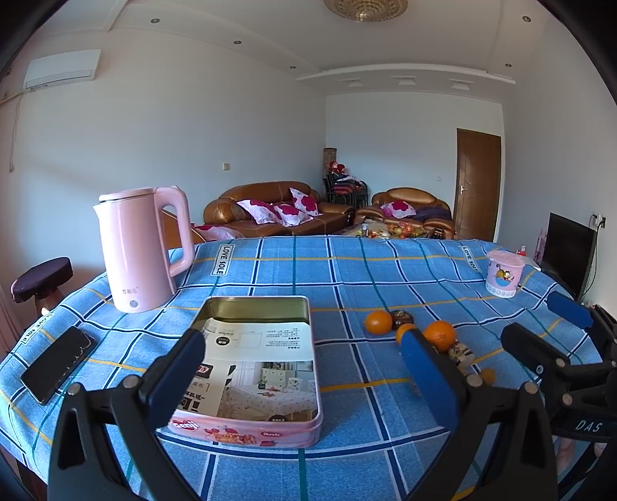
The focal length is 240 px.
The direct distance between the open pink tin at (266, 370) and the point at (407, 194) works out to 3.98 m.
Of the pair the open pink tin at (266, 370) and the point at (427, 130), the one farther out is the point at (427, 130).
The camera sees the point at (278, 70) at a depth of 2.82 m.
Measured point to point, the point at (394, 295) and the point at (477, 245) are 0.38 m apart.
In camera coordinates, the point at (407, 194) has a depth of 3.56 m.
